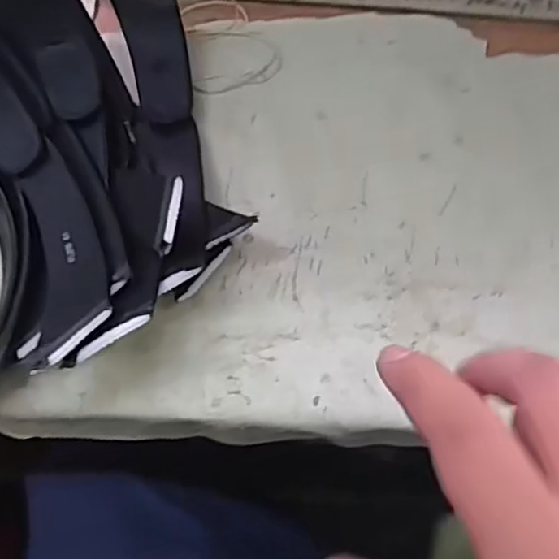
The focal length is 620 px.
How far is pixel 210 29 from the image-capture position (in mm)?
525

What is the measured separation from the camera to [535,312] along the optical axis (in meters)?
0.413

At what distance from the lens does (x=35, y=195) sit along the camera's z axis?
0.431 metres

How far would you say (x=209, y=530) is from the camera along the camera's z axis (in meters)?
0.515

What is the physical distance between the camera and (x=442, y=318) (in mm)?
415

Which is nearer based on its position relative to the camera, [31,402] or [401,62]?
[31,402]

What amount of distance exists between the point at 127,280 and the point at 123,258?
17mm

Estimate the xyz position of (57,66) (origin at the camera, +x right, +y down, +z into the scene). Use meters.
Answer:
(-0.145, -0.143, 0.444)

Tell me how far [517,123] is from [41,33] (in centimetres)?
35.0

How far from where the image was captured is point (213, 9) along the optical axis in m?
0.532

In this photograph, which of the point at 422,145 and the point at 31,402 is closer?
the point at 31,402

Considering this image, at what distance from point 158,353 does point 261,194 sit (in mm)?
135

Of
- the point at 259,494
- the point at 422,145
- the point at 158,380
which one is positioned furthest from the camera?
the point at 259,494

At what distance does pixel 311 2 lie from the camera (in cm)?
53.0

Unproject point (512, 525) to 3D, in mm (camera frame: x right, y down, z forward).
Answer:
(62, 66, 159)

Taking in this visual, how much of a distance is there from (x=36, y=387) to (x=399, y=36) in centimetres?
38.0

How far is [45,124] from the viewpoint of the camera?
0.436 metres

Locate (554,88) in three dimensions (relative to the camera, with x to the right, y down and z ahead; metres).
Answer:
(0.229, -0.158, 0.492)

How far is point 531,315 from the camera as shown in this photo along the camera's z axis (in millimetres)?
412

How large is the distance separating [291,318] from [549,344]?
0.579 ft

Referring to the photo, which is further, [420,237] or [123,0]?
[123,0]

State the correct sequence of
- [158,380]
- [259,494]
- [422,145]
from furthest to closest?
[259,494] → [422,145] → [158,380]

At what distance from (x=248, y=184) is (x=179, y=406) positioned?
16.9 cm
